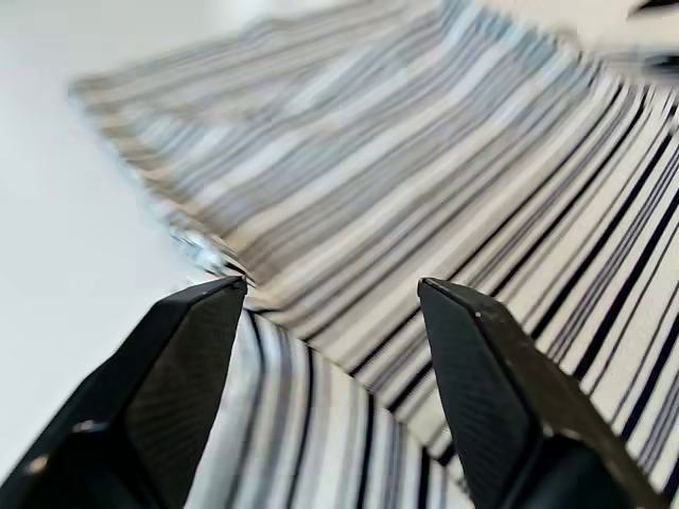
The spot at pixel column 430, row 229 sits 19.3 cm from the camera.
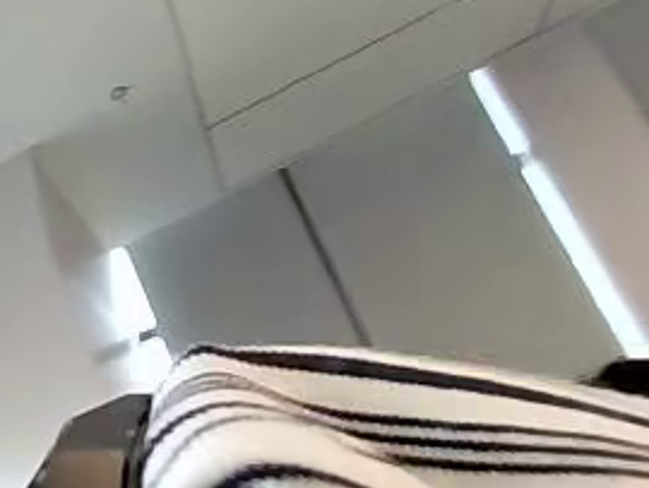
The spot at pixel column 496, row 390 sits 10.1 cm from the camera.
